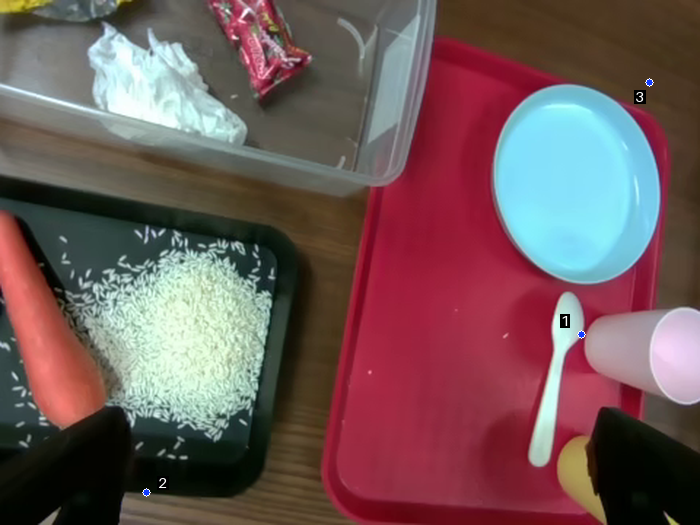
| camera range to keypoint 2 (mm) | 311 |
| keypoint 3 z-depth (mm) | 485 |
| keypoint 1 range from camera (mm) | 431 |
